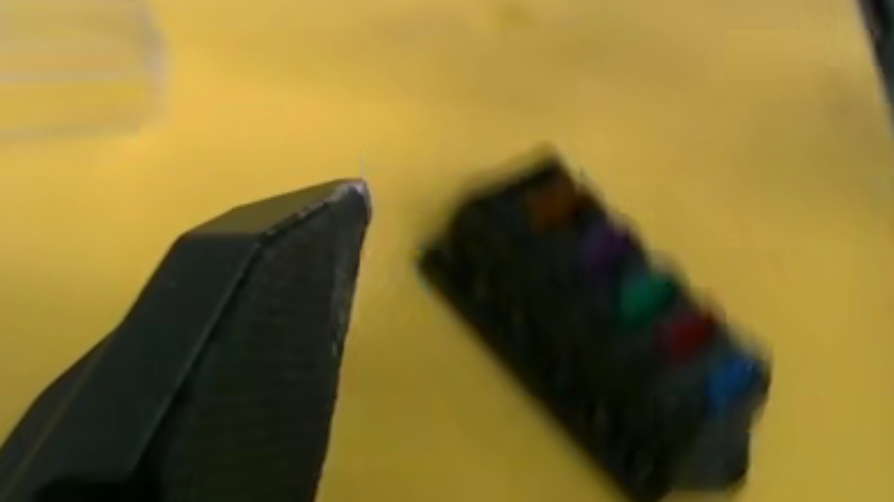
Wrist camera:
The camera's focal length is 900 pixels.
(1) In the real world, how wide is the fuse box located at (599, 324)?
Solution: I'd say 5 centimeters.
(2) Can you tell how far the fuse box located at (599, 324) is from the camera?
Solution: Depth: 23 centimeters.
